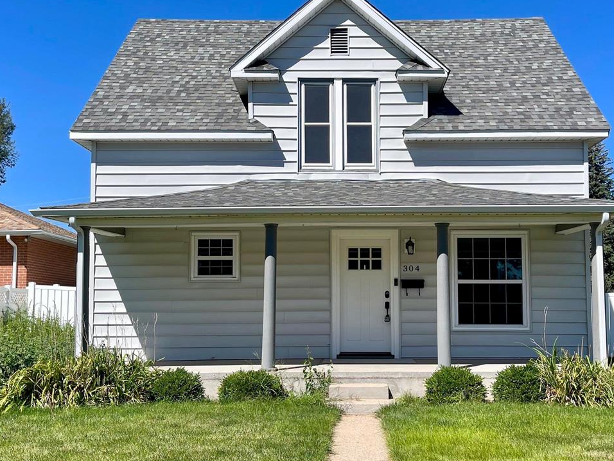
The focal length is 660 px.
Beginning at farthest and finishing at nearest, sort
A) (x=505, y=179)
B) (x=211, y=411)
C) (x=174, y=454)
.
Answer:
(x=505, y=179)
(x=211, y=411)
(x=174, y=454)

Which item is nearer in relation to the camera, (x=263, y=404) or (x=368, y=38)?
(x=263, y=404)

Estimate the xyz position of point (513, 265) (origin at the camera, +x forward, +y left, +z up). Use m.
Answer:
(12.36, -3.89, -0.65)

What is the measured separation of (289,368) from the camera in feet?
35.6

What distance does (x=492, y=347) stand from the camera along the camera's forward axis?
40.1 ft

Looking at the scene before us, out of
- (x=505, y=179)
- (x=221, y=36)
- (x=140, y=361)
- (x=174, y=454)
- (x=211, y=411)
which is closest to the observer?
(x=174, y=454)

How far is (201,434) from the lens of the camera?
7.63 meters

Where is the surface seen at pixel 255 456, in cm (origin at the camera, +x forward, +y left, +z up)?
(654, 51, -224)

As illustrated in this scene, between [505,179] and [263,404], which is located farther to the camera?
[505,179]

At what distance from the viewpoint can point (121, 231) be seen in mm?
12325

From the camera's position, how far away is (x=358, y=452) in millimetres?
7018

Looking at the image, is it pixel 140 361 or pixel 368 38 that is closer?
pixel 140 361

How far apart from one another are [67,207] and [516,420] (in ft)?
24.5

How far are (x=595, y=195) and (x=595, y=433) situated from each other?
36.2 meters

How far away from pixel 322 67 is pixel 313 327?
4.98 m

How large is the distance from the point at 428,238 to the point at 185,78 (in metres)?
6.27

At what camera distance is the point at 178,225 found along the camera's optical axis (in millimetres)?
10983

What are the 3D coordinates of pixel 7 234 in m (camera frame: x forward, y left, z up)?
(18.81, 8.29, -0.12)

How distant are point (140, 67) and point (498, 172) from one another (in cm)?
794

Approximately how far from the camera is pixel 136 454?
21.8ft

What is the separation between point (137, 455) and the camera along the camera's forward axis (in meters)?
6.63

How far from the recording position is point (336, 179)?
12.7m

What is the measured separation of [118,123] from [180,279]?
10.5 feet
